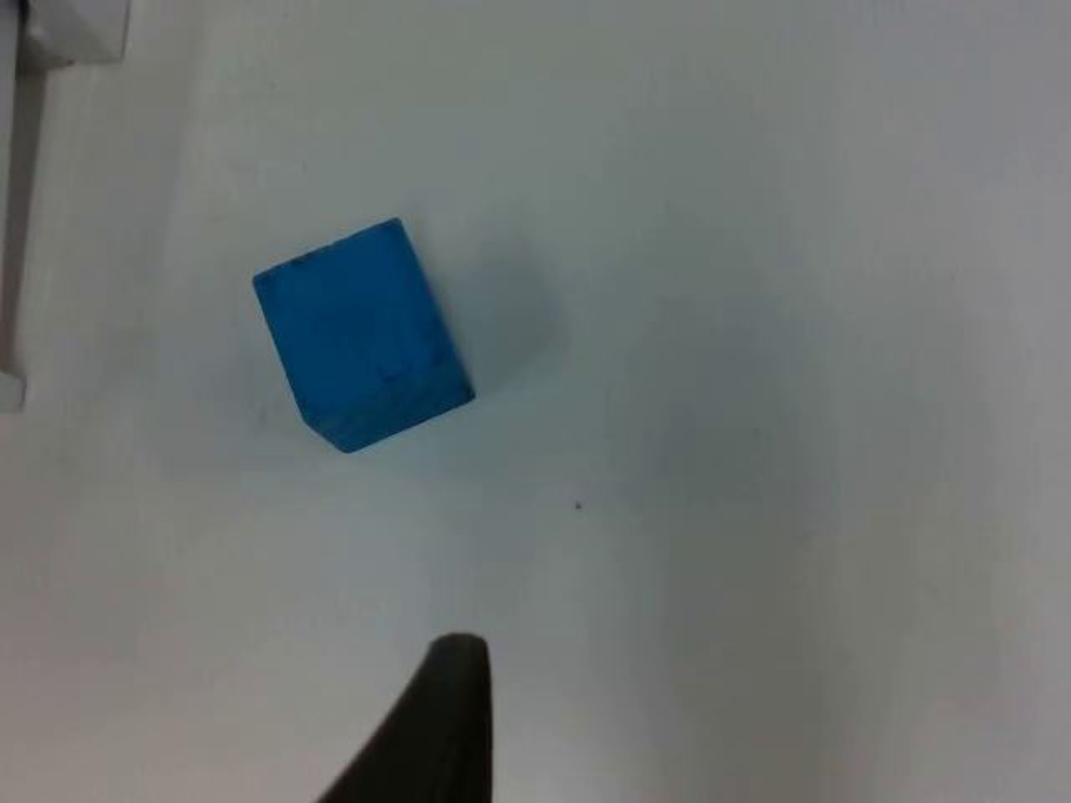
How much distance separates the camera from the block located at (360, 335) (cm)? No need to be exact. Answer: Estimated at 30 cm.
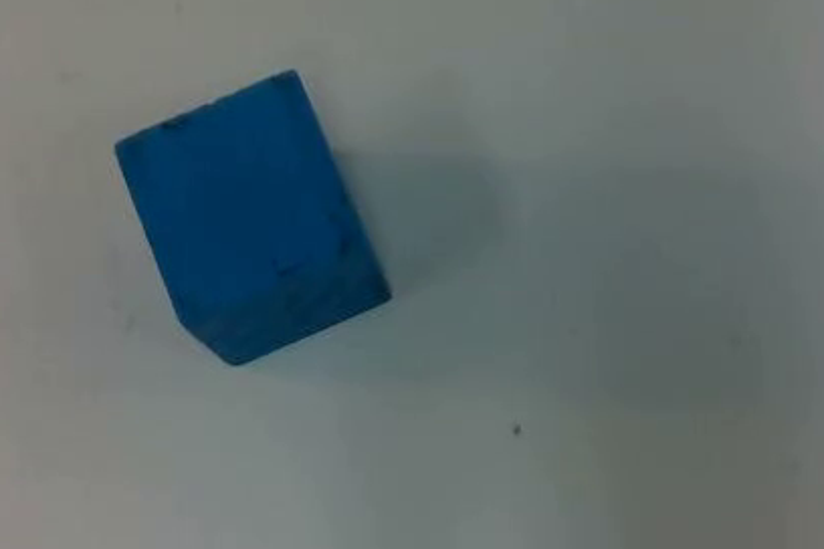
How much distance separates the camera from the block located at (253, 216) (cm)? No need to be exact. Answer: Estimated at 30 cm.
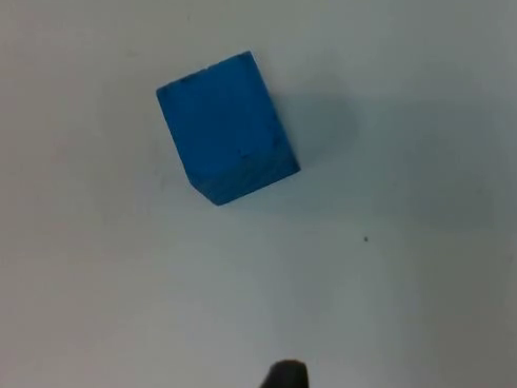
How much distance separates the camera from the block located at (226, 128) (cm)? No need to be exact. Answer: Estimated at 30 cm.
